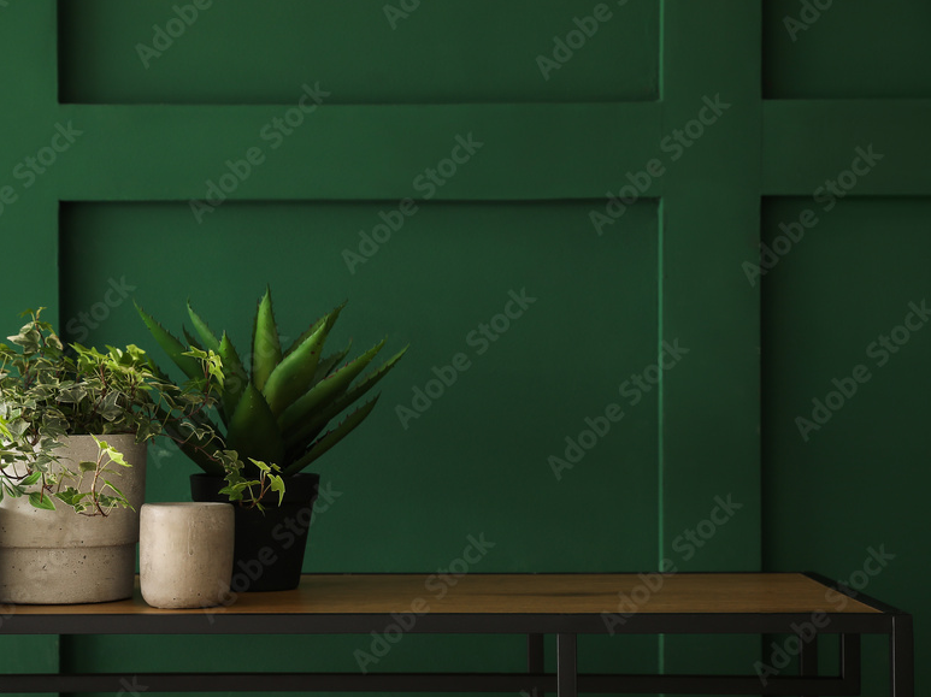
> Depth of the grey concrete pot at <68, 537> from the viewer? Give it in feet.
5.1 ft
> real length of the black plastic pot at <266, 532>? Give it in feet.
0.5 ft
